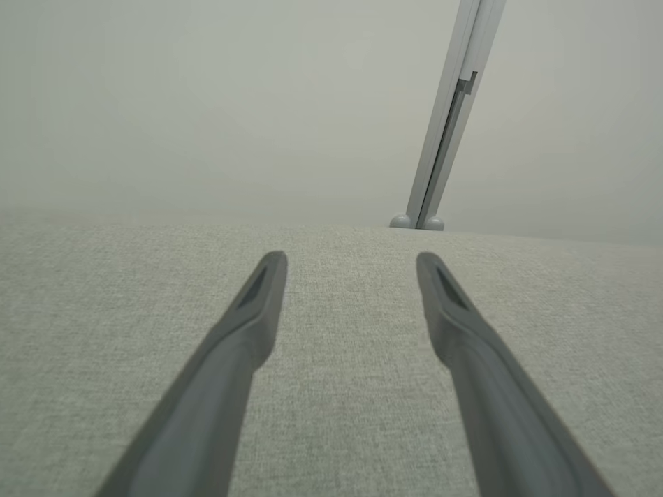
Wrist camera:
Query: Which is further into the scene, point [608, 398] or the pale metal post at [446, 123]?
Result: the pale metal post at [446, 123]
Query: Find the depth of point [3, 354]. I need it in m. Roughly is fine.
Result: 0.17 metres
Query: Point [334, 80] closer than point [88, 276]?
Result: no
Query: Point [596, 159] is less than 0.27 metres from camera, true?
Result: no
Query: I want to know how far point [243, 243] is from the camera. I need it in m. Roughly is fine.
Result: 0.28 metres
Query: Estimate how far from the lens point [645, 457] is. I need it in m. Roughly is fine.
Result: 0.15 metres
